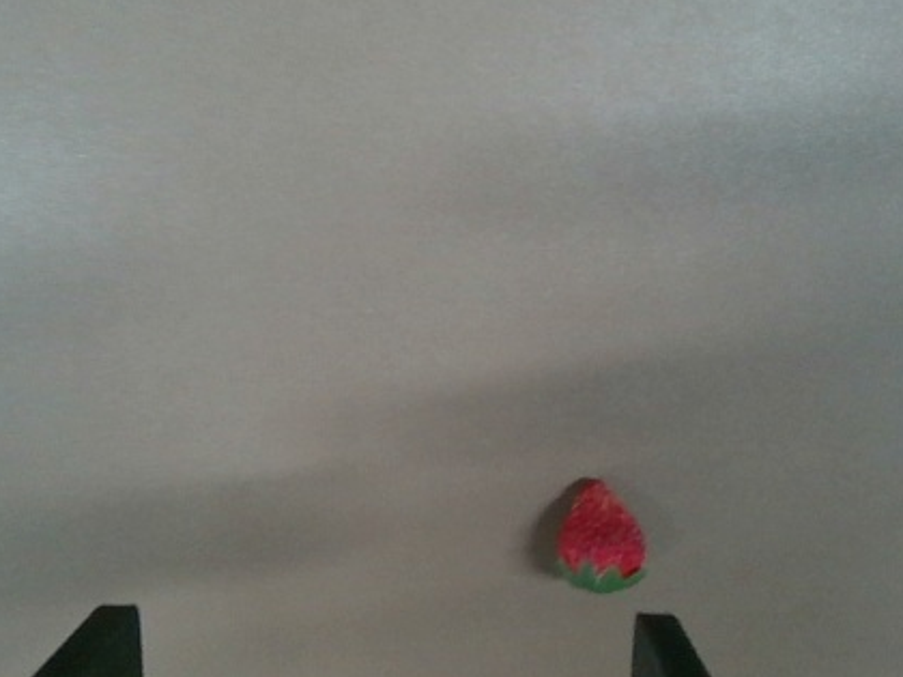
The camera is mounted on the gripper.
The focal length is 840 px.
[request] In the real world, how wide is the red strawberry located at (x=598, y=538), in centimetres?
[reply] Somewhere near 2.8 centimetres.
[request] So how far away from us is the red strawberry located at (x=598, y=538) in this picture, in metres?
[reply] It's about 0.276 metres away.
